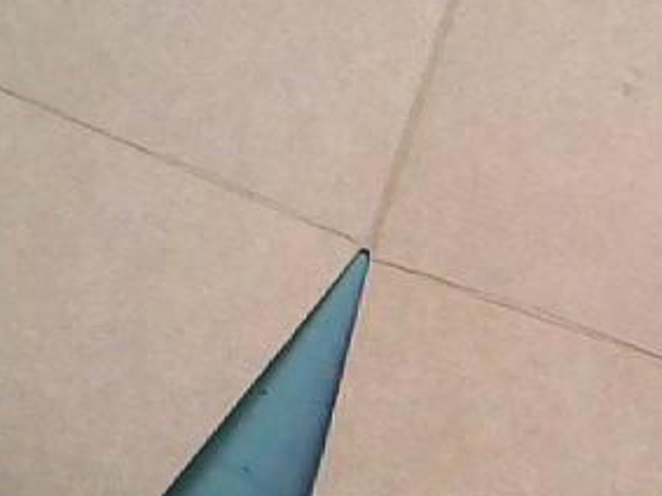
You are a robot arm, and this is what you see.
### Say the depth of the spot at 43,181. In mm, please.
Maybe 193 millimeters.

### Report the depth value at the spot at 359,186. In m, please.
The camera is 0.206 meters from the spot at 359,186.

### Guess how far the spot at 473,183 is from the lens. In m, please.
Around 0.211 meters.

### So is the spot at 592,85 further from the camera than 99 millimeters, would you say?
Yes

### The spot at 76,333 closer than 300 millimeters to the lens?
Yes

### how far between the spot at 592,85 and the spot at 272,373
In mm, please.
Roughly 88 millimeters in a straight line.

